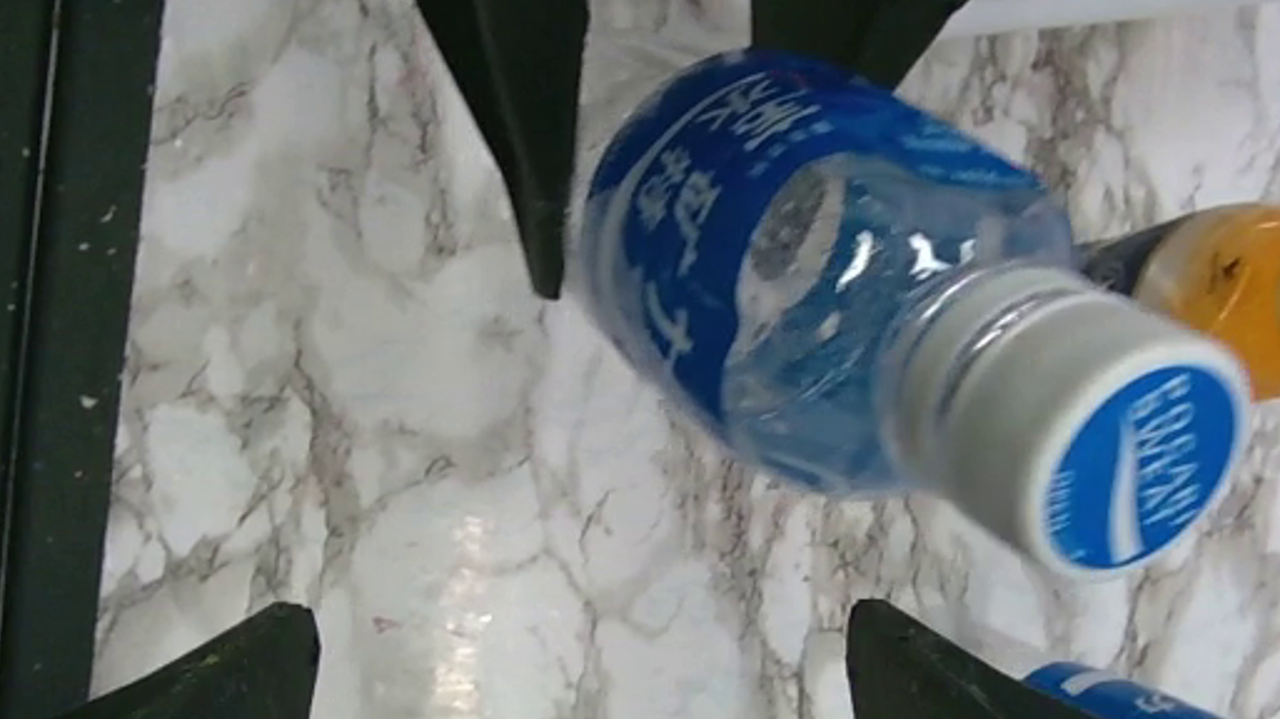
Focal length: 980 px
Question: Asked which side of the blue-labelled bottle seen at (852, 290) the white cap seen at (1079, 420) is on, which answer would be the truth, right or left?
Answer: Right

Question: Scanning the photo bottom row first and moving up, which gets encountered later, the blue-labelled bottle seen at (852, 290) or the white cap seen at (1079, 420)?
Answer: The blue-labelled bottle

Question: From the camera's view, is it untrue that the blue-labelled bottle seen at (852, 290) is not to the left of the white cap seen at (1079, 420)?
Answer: Yes

